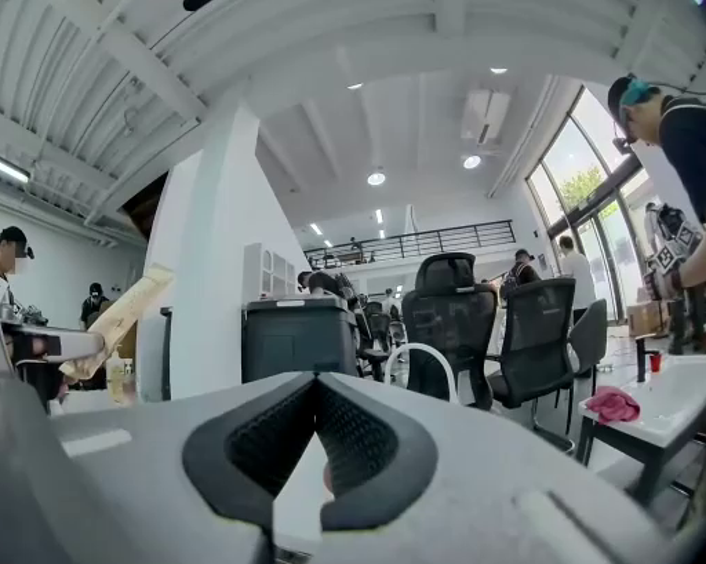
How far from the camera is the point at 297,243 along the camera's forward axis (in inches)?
145.95

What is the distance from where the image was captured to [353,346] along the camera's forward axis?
105.3 centimetres

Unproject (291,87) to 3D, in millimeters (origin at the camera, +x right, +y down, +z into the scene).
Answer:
(-355, -1255, 986)

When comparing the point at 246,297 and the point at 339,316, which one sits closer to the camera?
the point at 339,316

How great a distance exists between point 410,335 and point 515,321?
57.0cm

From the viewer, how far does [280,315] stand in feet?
3.079

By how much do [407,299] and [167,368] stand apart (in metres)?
1.438

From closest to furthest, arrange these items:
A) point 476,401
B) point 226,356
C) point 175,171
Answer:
point 226,356, point 476,401, point 175,171

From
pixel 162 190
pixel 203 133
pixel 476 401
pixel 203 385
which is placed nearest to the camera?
pixel 203 385

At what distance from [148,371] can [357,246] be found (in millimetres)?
5886

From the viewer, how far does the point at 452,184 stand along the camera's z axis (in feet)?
18.805

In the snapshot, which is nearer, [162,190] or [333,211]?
[162,190]

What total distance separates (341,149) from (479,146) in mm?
3745

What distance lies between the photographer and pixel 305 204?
20.535 feet

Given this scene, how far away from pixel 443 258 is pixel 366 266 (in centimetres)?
503.3

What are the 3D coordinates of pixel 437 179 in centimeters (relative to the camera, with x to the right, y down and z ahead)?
(265.2, -306.3, 582.2)

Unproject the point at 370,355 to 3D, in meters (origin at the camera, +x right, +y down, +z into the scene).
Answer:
(0.096, 0.390, 1.089)

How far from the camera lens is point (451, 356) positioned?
0.889 m

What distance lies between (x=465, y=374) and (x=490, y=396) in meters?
0.256

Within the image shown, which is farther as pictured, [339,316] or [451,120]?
[451,120]

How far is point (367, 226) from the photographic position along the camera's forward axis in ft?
21.116

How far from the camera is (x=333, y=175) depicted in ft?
19.432

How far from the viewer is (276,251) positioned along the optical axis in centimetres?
272.1
